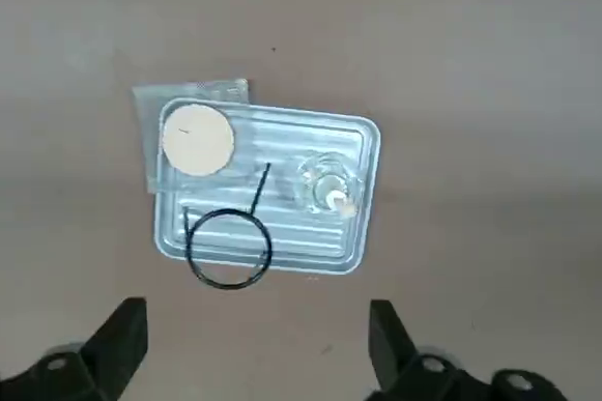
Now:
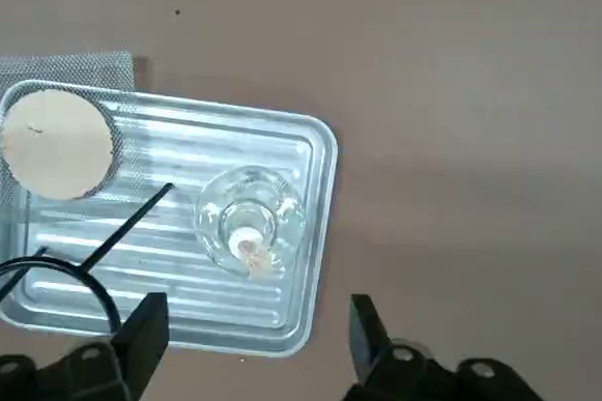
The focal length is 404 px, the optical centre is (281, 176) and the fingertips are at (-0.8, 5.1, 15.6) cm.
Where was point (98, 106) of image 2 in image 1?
[224, 114]
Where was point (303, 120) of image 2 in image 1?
[356, 119]
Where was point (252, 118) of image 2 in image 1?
[323, 119]
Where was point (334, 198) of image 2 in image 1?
[378, 170]
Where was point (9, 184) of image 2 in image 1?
[165, 167]
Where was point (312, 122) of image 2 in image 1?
[363, 120]
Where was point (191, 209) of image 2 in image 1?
[282, 179]
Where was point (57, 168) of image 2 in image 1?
[198, 155]
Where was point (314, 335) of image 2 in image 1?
[364, 259]
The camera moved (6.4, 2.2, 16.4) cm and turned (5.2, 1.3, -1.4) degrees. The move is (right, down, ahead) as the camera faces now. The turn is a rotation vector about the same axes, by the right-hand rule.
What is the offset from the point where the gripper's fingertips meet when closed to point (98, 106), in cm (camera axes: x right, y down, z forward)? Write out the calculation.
Same point in image 1: (224, 114)
Lens distortion: small
With the camera's turn undone = (224, 114) rotated by (-5.2, -1.3, 1.4) degrees = (216, 149)
Shift in x = 216 − 98 = 118 px
Pixels from centre = 216 − 281 = -65 px
Depth = (focal length × move right − pixels from centre × move ahead) / shift = (404 × 6.4 − (-65) × 16.4) / 118 = (2585.6 − (-1066)) / 118 = 3651.6 / 118 = 30.9 cm
Right of the camera = (x − centre x) × depth / focal length = (98 − 281) × 30.9 / 404 = -14.0 cm
Down from the camera = (y − centre y) × depth / focal length = (106 − 176) × 30.9 / 404 = -5.4 cm
Offset = (right, down, depth) − fingertips = (-14.0, -5.4, 30.9) − (-0.8, 5.1, 15.6) = (-13.2, -10.5, 15.3) cm
Between the fingers? no
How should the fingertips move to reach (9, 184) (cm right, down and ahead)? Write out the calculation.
Same point in image 1: (165, 167)
Lens distortion: small
With the camera's turn undone = (165, 167) rotated by (-5.2, -1.3, 1.4) degrees = (155, 201)
Shift in x = 155 − 9 = 146 px
Pixels from centre = 155 − 281 = -126 px
Depth = (focal length × move right − pixels from centre × move ahead) / shift = (404 × 6.4 − (-126) × 16.4) / 146 = (2585.6 − (-2066.4)) / 146 = 4652 / 146 = 31.9 cm
Right of the camera ≈ -21.7 cm
Down from the camera ≈ 0.7 cm
Offset = (right, down, depth) − fingertips = (-21.7, 0.7, 31.9) − (-0.8, 5.1, 15.6) = (-20.9, -4.4, 16.3) cm
Between the fingers? no
